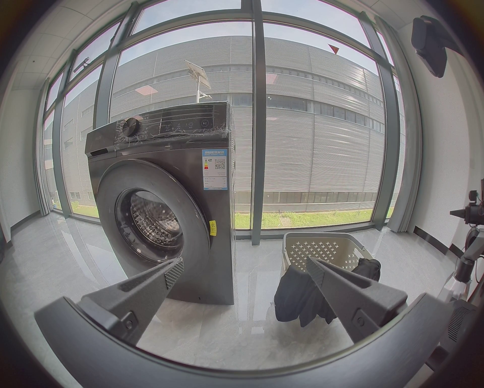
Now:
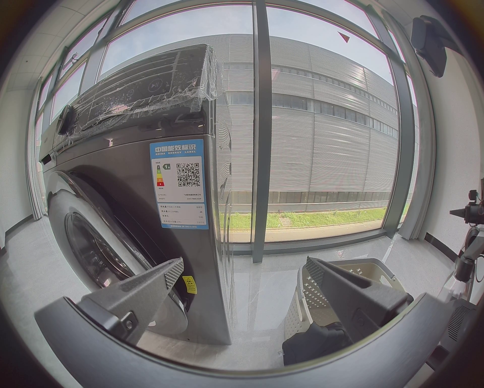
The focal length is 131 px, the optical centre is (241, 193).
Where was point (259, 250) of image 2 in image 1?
[257, 235]
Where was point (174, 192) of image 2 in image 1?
[212, 172]
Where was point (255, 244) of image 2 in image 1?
[253, 231]
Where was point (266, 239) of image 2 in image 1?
[263, 227]
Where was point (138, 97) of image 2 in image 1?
[196, 127]
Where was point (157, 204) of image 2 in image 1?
[203, 178]
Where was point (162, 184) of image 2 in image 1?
[207, 168]
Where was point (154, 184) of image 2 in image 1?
[202, 168]
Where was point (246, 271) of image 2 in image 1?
[246, 251]
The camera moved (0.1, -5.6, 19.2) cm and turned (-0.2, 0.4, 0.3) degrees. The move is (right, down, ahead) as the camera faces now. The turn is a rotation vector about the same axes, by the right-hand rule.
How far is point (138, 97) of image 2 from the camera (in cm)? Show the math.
Match in image 1: (196, 127)
Lens distortion: too large to triangulate
Depth ≈ 10.3 cm
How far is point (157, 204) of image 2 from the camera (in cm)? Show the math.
Match in image 1: (203, 178)
Lens distortion: too large to triangulate
Depth ≈ 14.9 cm
